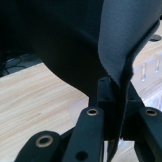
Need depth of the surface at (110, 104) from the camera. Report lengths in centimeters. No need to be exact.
8 cm
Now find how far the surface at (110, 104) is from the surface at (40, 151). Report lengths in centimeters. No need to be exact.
4 cm
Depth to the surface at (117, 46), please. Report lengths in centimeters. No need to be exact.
6 cm
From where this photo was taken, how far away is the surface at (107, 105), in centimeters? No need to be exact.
8 cm
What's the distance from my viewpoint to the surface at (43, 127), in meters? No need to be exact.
0.34 m
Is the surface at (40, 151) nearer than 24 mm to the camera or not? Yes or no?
no
